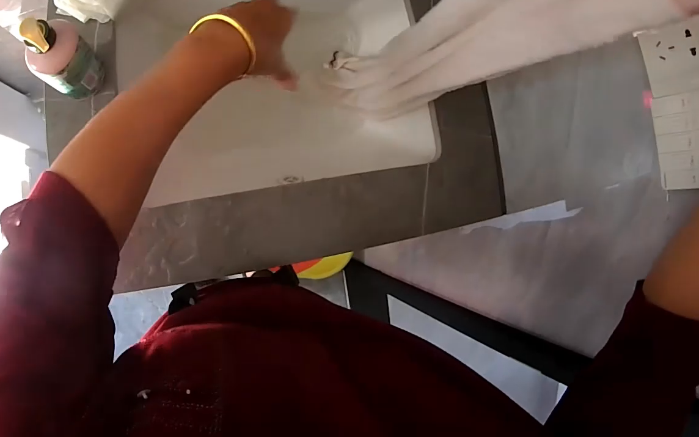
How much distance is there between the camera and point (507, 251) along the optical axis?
0.552 metres

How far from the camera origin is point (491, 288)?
0.610m

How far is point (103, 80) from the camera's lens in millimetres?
349

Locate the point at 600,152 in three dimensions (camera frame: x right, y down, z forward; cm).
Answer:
(29.1, -7.2, 35.8)

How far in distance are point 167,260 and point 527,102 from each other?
48.9cm

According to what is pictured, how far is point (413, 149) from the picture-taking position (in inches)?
20.75

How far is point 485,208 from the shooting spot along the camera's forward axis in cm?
52.8

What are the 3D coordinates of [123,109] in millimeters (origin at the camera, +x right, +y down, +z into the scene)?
(-149, -72, 210)

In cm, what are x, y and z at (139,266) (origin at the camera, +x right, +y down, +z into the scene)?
(-23.5, 5.6, 37.7)

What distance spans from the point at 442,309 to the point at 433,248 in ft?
0.425

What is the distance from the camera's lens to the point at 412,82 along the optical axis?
0.397 meters

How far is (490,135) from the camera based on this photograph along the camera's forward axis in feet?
1.715

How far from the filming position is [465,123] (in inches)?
19.88

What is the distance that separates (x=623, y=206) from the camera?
339 millimetres
